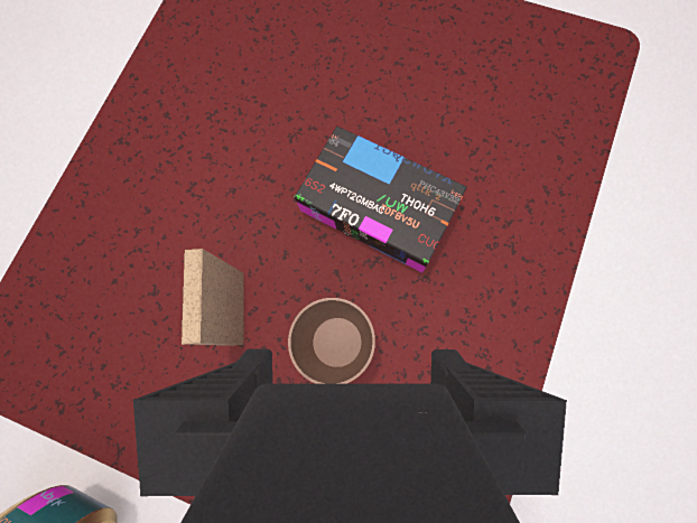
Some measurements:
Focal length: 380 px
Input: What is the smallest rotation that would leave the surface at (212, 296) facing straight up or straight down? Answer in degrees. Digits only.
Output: 90
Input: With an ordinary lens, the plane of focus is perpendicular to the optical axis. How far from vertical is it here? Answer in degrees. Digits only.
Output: 76
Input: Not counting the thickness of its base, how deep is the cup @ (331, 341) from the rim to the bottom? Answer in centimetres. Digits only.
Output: 3.4
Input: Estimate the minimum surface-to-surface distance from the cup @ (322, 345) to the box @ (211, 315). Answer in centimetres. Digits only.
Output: 3.6
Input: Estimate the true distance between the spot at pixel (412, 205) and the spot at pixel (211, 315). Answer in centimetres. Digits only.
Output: 12.9
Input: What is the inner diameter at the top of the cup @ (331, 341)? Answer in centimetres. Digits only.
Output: 4.4
